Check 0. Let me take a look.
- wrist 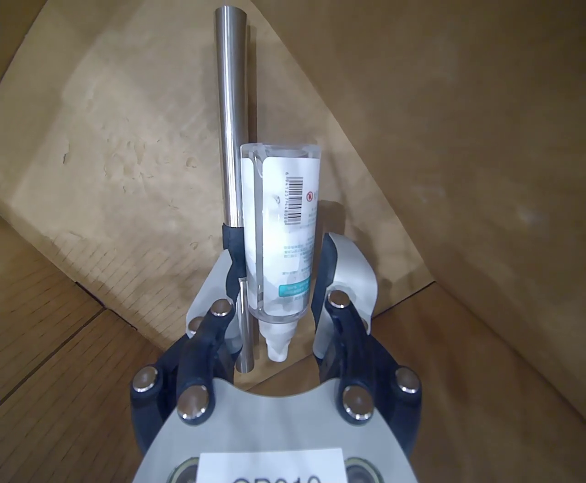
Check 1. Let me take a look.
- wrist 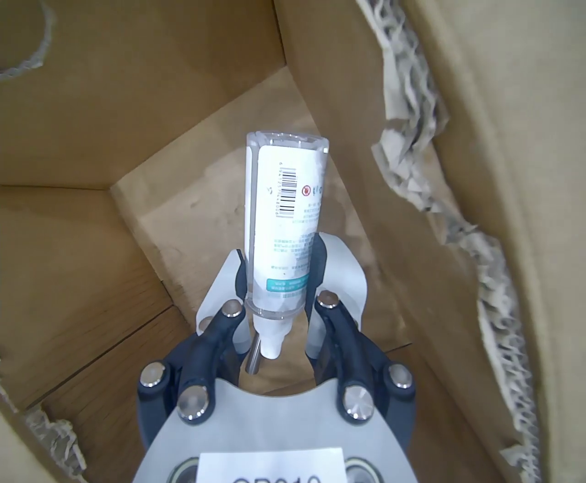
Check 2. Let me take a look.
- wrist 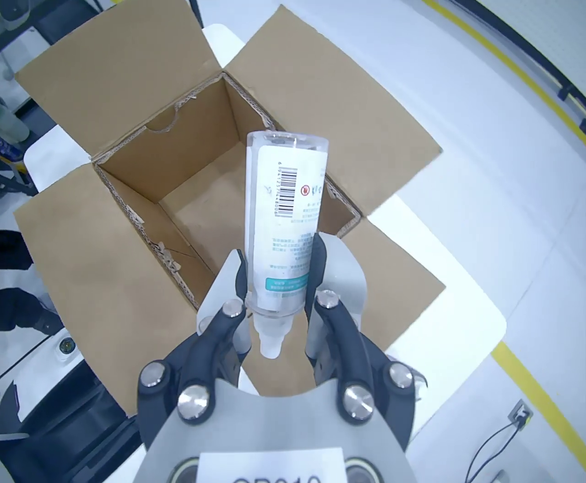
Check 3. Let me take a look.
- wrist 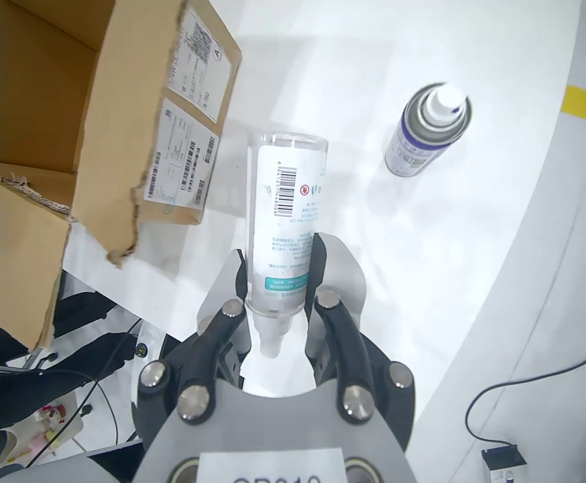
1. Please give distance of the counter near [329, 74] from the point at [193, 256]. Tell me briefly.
Around 301mm, point to point.
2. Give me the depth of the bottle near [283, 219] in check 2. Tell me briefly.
Somewhere near 101mm.
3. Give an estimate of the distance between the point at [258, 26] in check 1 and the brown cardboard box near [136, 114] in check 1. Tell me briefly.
Just about 106mm.
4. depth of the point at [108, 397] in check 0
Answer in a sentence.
I'd say 145mm.
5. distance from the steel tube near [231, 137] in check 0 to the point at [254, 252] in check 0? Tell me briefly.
Roughly 62mm.
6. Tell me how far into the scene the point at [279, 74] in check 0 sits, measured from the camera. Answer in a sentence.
The depth is 115mm.
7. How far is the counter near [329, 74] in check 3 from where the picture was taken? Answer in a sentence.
I'd estimate 250mm.
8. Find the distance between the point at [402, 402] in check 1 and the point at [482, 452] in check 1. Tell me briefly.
About 118mm.
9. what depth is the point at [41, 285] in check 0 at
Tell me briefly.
150mm or so.
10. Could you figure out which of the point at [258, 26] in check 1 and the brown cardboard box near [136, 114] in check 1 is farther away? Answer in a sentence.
My answer is the brown cardboard box near [136, 114] in check 1.
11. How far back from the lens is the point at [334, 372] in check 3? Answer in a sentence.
The depth is 72mm.
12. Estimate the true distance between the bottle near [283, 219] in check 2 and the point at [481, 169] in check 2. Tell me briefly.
Straight line: 1557mm.
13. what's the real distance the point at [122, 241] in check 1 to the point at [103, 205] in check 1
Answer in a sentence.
They're about 42mm apart.
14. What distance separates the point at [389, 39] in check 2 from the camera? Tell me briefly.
About 1306mm from the camera.
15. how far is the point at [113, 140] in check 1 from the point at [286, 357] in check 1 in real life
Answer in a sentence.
That's roughly 260mm.
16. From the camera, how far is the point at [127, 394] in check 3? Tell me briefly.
1135mm from the camera.
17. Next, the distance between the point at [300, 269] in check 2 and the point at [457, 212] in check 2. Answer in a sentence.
I'd say 1329mm.
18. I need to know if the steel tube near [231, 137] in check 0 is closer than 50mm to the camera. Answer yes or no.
no
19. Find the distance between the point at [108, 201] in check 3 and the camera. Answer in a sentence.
It's roughly 148mm from the lens.
